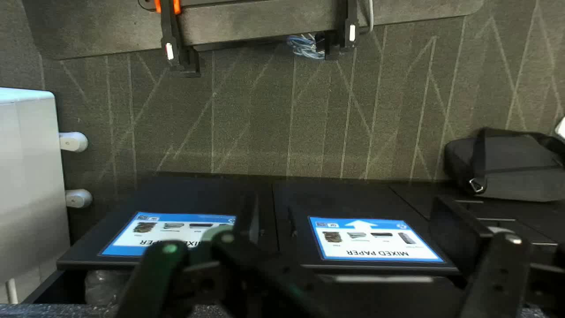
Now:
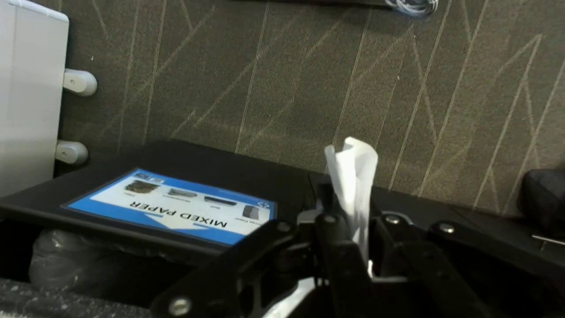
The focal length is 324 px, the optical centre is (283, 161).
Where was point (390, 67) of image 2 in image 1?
[322, 83]
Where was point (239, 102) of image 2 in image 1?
[207, 133]
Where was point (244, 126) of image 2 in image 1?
[214, 151]
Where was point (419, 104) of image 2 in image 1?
[351, 107]
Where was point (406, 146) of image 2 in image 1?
[347, 142]
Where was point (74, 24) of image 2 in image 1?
[59, 97]
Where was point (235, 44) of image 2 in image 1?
[193, 88]
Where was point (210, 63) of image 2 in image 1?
[176, 106]
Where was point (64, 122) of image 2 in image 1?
[66, 175]
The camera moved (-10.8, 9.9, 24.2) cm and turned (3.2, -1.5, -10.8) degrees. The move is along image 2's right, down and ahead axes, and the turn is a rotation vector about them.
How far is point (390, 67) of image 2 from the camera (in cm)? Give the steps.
Match in image 1: (322, 83)
Lens distortion: small
With the camera's turn undone = (322, 83) rotated by (-3.2, 1.5, 10.8) degrees = (342, 111)
Shift in x = 342 - 390 = -48 px
Pixels from centre = 342 - 283 = 59 px
Depth = (focal length * move right - pixels from centre * move ahead) / shift = (324 * (-10.8) - 59 * 24.2) / (-48) = (-3499.2 - 1427.8) / (-48) = -4927 / (-48) = 102.6 cm
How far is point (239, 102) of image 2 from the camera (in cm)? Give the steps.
Match in image 1: (207, 133)
Lens distortion: small
With the camera's turn undone = (207, 133) rotated by (-3.2, 1.5, 10.8) degrees = (221, 138)
Shift in y = 138 - 102 = 36 px
Pixels from centre = 138 - 161 = -23 px
Depth = (focal length * move down - pixels from centre * move ahead) / shift = (324 * 9.9 - (-23) * 24.2) / 36 = (3207.6 - (-556.6)) / 36 = 3764.2 / 36 = 104.6 cm
